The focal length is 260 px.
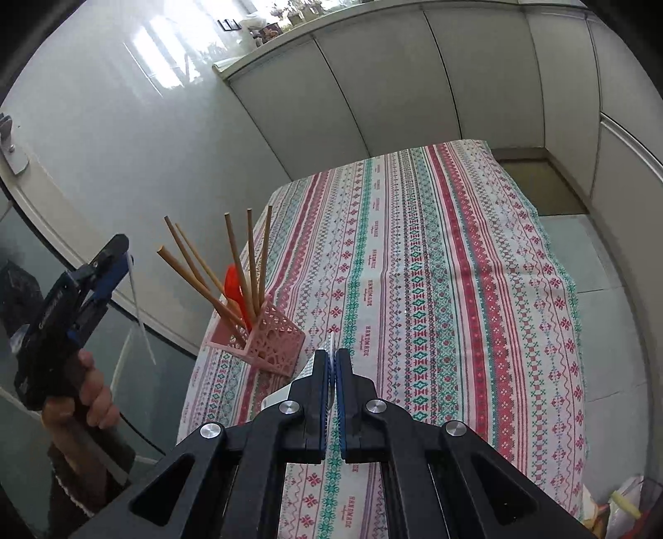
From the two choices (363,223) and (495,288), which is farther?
(363,223)

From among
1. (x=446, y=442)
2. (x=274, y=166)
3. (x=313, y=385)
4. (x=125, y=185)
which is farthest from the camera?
(x=274, y=166)

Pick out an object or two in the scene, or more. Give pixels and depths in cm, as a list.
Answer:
- pink basket (272, 344): 30.2 cm
- red spoon (232, 282): 24.1 cm
- striped tablecloth (414, 270): 34.6 cm

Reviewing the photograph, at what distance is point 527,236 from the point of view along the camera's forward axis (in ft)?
0.979

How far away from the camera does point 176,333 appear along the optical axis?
1.506 ft

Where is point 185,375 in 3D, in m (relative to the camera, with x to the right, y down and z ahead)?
(-0.334, 0.189, 0.483)

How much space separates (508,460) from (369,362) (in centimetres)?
20.9

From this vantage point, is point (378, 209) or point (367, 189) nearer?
point (378, 209)

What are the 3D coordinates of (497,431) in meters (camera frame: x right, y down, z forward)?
(0.172, 0.146, 0.196)

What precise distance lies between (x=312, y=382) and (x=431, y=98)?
1.042 metres

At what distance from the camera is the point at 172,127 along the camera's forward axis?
0.541 m

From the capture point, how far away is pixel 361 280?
14.85 inches

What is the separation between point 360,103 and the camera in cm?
78.1

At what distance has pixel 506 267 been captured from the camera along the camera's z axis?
28.4cm

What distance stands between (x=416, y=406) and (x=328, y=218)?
1.300 ft

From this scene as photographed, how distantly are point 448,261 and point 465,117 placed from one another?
2.732 feet

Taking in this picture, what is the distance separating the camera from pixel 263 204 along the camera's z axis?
96.0 centimetres

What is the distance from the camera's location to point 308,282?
423 mm
